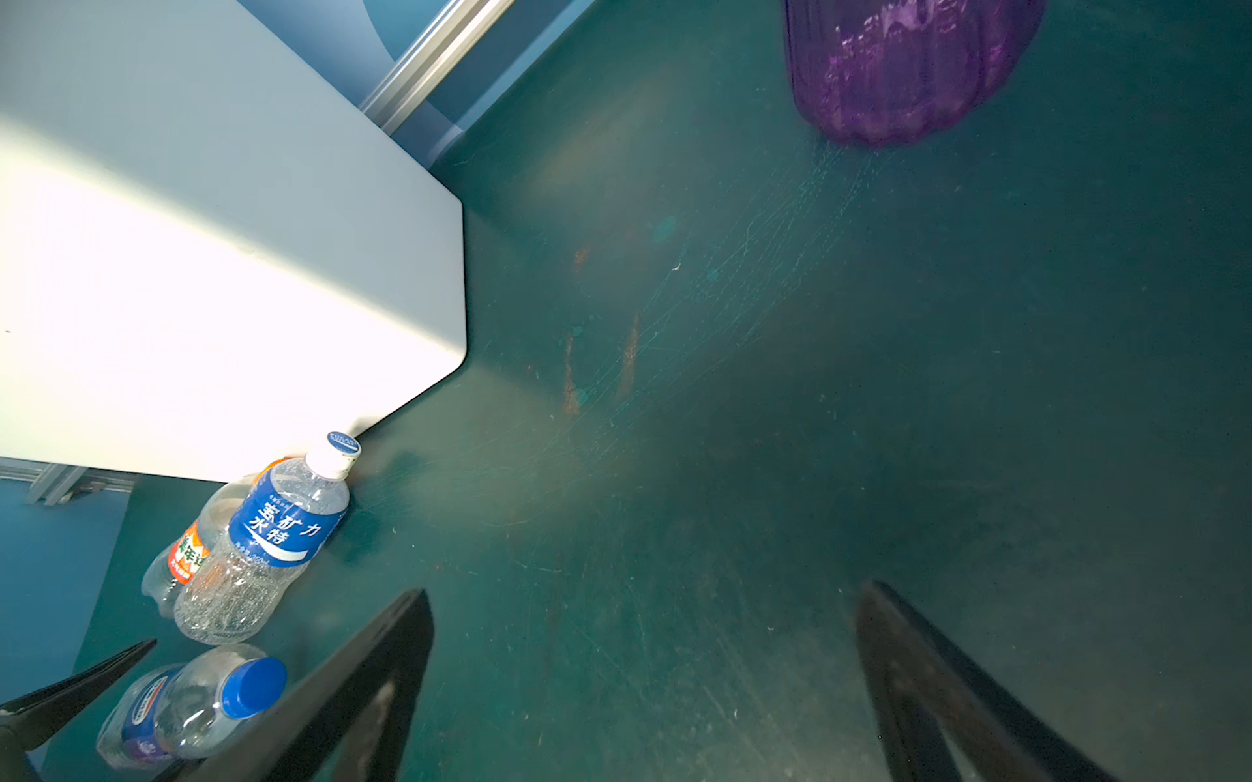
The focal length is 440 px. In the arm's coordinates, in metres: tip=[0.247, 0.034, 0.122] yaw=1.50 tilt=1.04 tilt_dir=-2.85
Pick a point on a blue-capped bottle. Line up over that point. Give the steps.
Blue-capped bottle: pixel (293, 509)
Spot straight below the gripper: (765, 607)
Offset right in the picture: about -0.316 m
Offset up in the picture: about 0.061 m
Picture right, in the arm's axes = (cos(yaw), sin(yaw)) = (cos(1.50), sin(1.50)) = (0.071, 0.997)
Picture up, in the arm's axes = (-sin(yaw), cos(yaw)) = (-0.997, 0.071)
Move = offset right * picture right + offset up * picture up = -0.316 * (0.071, 0.997) + 0.061 * (-0.997, 0.071) = (-0.083, -0.311) m
Goal = tip + move = (0.247, 0.034) + (-0.083, -0.311) = (0.164, -0.277) m
Distance to move = sqrt((-0.083)^2 + (-0.311)^2) = 0.322 m
Lined up before the move (within 0.02 m)? 0.322 >= 0.02, so no
